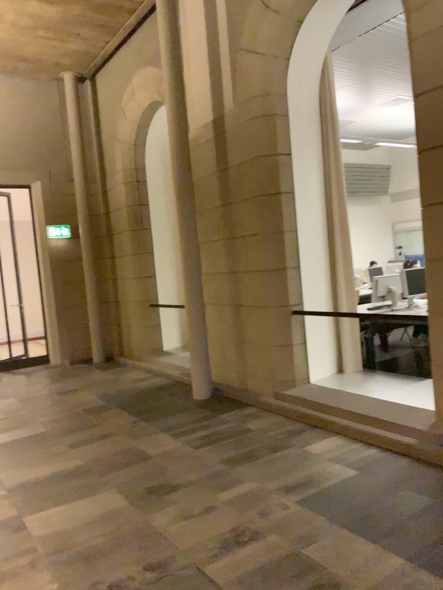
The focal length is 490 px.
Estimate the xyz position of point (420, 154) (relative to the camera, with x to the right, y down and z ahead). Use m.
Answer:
(1.42, -0.96, 3.51)

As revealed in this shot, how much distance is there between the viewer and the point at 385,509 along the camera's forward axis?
9.06 ft

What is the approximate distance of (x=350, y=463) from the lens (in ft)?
11.2

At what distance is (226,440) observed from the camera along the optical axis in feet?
13.4

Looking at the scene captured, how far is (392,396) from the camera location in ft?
14.3

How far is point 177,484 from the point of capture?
3309 millimetres

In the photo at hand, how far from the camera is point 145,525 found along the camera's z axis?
2811mm

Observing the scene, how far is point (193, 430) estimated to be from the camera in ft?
14.3

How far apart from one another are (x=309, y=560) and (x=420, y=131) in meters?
2.86

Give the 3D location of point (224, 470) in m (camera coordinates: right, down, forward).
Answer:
(0.02, 1.29, 3.48)

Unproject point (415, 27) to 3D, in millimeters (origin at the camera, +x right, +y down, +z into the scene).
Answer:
(1351, -1811, 3410)

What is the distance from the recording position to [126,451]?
3982 millimetres

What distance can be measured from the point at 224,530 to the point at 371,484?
1.01m

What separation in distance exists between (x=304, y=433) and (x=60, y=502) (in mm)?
1981

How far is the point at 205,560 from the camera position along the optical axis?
2432 mm
